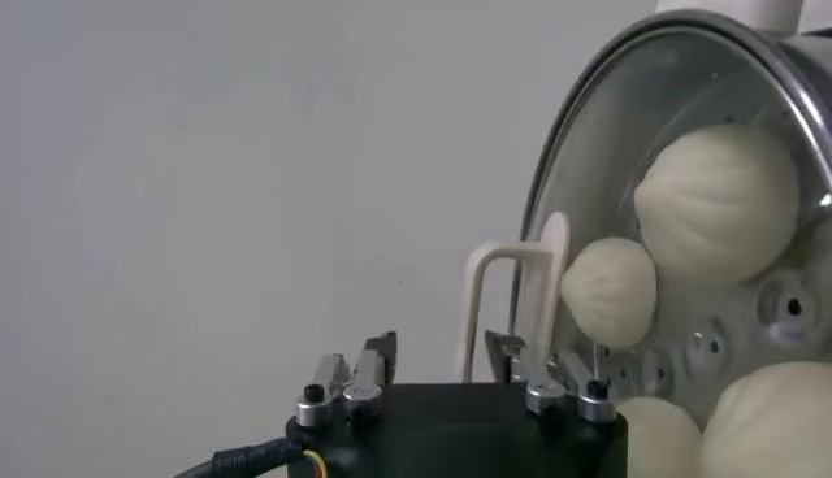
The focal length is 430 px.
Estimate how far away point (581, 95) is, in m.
0.264
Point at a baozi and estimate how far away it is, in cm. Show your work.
Pixel: (607, 285)
Opposite edges: (608, 238), (608, 346)
Size in the image = 346 - 238 = 108 px
Physical size ~ 7.7 cm
Depth = focal length * physical size / size in the image = 430 * 7.7 / 108 = 30.7 cm
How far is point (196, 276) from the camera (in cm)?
56.9
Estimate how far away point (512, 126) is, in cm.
53.3
